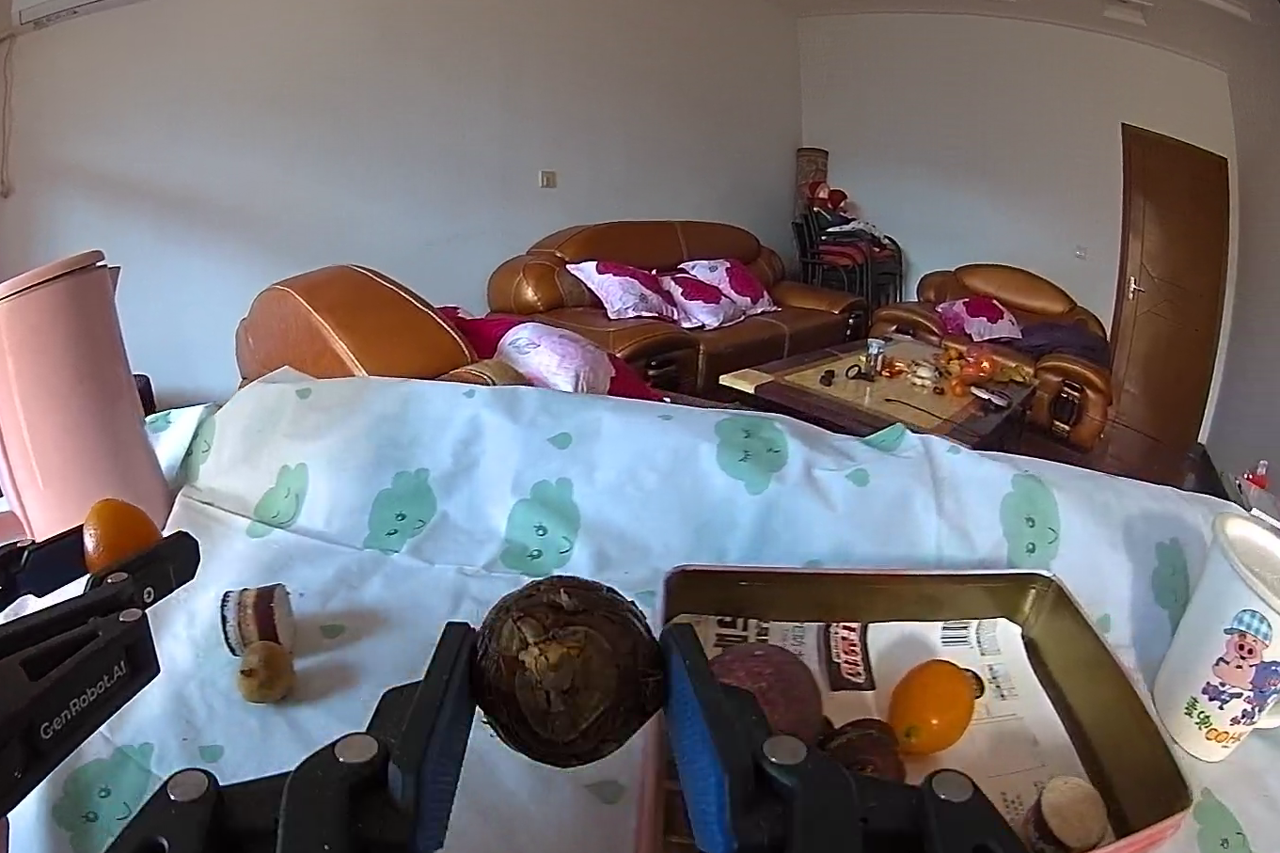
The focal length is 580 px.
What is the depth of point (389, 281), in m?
1.334
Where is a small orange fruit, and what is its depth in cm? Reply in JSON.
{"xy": [930, 705], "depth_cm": 17.0}
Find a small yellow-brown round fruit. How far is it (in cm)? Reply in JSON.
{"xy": [264, 672], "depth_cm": 21.4}
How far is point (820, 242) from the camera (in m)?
3.506
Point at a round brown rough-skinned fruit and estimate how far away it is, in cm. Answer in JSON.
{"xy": [568, 671], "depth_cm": 10.0}
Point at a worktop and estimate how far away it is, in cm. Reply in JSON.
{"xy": [465, 520], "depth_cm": 34.1}
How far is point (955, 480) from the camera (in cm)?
27.3
